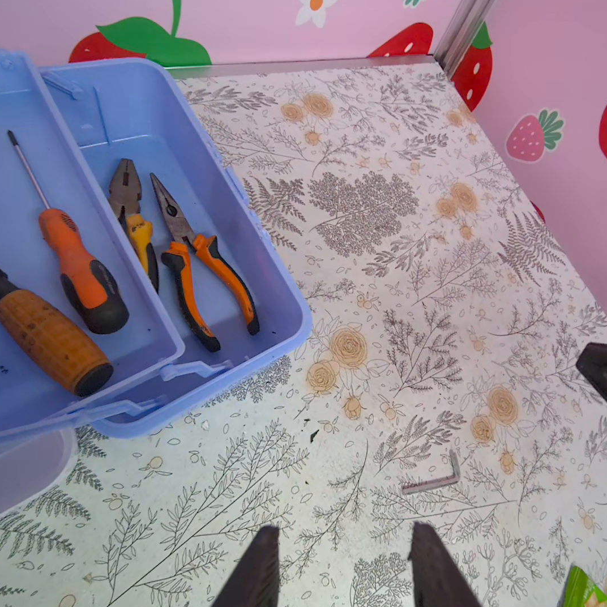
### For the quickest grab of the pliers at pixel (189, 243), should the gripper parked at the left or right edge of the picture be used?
left

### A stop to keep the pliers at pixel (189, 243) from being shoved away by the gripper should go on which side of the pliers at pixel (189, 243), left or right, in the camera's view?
left

